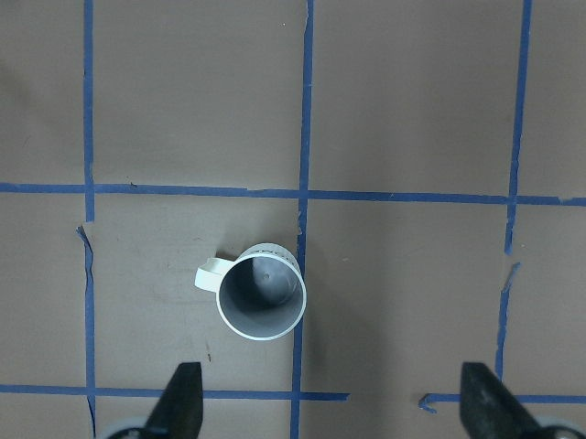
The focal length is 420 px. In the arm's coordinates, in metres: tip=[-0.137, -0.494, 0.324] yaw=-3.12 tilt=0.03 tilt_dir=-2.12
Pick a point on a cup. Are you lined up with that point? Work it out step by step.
Cup: pixel (259, 287)
Spot straight below the gripper: (301, 248)
Offset right in the picture: about -0.049 m
Offset up in the picture: about -0.045 m
Picture right, in the arm's axes = (cos(yaw), sin(yaw)) = (cos(-3.12), sin(-3.12)) = (-1.000, -0.022)
Picture up, in the arm's axes = (-sin(yaw), cos(yaw)) = (0.022, -1.000)
Move = offset right * picture right + offset up * picture up = -0.049 * (-1.000, -0.022) + (-0.045) * (0.022, -1.000) = (0.048, 0.046) m
New position = tip + move = (-0.137, -0.494) + (0.048, 0.046) = (-0.089, -0.448) m
Length of the move = sqrt(0.048^2 + 0.046^2) = 0.066 m
Lined up (within 0.02 m)? 0.066 >= 0.02, so no
